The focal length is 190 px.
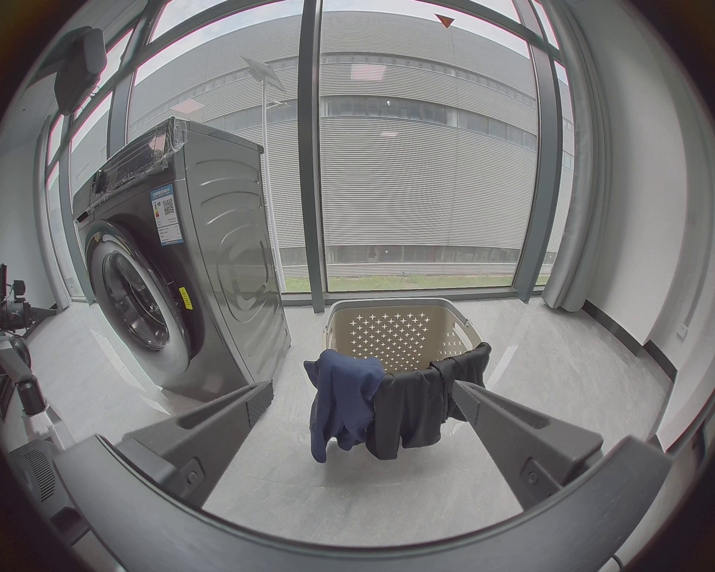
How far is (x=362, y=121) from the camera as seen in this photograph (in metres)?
0.812

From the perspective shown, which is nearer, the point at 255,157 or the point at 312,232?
the point at 255,157

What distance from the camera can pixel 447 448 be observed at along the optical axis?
1.482 ft

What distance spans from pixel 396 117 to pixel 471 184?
0.573 metres

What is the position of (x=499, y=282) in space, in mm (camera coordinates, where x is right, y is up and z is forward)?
(1095, 21, 1295)

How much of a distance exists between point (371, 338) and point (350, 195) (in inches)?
29.87

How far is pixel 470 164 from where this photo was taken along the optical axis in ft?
3.017

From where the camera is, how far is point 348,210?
1.030 m

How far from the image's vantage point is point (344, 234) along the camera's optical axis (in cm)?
108.9

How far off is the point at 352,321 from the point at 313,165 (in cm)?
69.4

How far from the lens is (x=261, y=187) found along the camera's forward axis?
57.1 centimetres

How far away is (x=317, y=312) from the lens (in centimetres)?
112.7

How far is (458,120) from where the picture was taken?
31.48 inches

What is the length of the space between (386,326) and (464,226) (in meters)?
0.897

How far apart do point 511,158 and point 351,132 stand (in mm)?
1001

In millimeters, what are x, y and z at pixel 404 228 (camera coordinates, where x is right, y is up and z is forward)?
(272, 330, 1089)

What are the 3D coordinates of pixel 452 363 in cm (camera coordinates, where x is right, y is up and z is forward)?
(19.6, -16.2, 36.3)

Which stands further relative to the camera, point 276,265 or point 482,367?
point 276,265

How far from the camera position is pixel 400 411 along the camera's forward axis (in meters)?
0.366

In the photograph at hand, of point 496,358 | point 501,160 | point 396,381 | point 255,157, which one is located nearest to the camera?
point 396,381

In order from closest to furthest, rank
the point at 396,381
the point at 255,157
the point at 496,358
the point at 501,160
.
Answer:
the point at 396,381
the point at 255,157
the point at 496,358
the point at 501,160

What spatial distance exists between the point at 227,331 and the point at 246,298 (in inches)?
4.80
